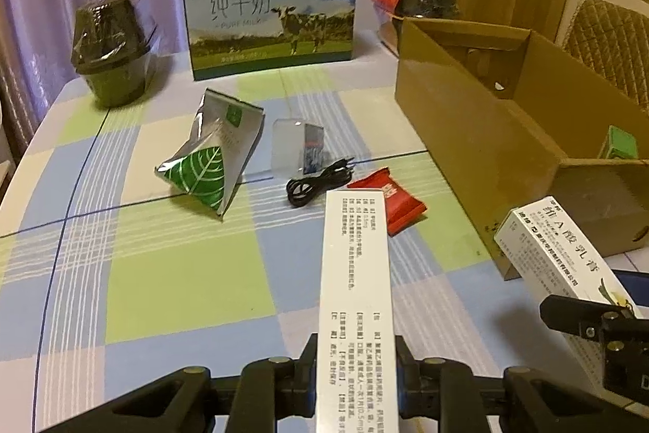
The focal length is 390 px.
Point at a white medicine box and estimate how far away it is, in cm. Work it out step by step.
Position in the image: (355, 303)
Endpoints: (319, 319), (393, 319)
Size in pixels = 393 − 319 = 74 px
Physical size ≈ 2.4 cm
Distance from the camera = focal length × physical size / size in pixels = 390 × 2.4 / 74 = 12.6 cm
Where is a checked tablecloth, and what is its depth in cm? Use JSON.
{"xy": [158, 282], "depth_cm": 30.5}
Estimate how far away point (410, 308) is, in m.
0.306
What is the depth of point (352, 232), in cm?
14.5
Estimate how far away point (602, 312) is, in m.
0.154
